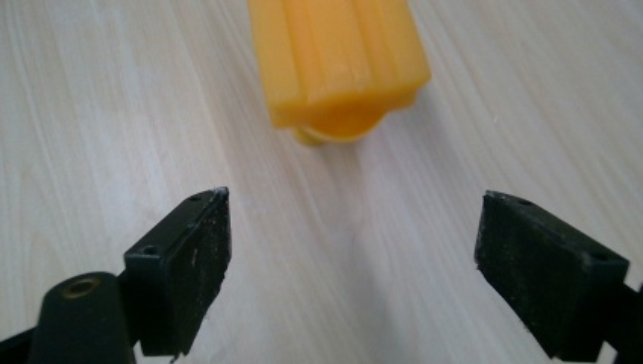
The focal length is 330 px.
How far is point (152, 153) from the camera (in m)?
0.21
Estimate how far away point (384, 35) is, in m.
0.14
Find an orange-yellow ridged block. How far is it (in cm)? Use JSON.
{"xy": [345, 70], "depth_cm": 13.4}
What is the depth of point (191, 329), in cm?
7.3
